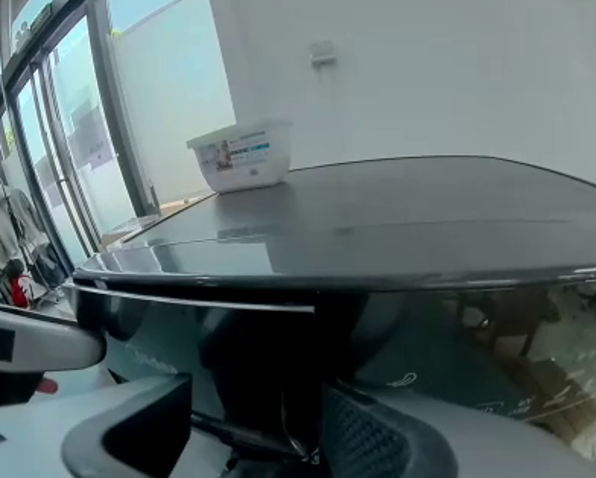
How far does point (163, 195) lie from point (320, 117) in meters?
1.09

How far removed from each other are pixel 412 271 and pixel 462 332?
0.03 metres

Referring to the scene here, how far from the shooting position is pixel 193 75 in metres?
1.02

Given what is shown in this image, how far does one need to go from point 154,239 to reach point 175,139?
1323mm

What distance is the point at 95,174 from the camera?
1.35m

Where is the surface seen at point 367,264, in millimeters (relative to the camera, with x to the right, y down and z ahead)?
(27, 9, 88)

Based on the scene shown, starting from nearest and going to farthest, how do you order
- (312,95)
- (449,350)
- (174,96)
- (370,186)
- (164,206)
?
(449,350) → (370,186) → (312,95) → (174,96) → (164,206)

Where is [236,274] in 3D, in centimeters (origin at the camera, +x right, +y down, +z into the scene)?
(-2.5, 1.5, 9.1)

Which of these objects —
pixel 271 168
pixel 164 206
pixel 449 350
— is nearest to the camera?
pixel 449 350

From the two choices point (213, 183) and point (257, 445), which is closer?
point (257, 445)

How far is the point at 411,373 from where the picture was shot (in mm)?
79

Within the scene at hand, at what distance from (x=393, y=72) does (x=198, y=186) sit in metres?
1.10

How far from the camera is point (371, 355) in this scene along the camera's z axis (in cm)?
8.1

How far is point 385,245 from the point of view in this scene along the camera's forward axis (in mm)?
101

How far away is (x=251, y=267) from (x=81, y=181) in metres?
2.25

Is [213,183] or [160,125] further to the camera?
[160,125]

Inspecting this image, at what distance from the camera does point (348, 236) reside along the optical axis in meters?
0.11

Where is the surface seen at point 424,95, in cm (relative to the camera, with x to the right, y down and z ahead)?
(46.0, -51.1, 72.9)

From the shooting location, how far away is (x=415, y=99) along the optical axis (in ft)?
2.43

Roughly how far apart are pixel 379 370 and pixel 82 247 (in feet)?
8.38

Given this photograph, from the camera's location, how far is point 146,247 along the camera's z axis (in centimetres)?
12.7

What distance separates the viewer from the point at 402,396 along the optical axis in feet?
0.20

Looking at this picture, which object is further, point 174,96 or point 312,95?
point 174,96
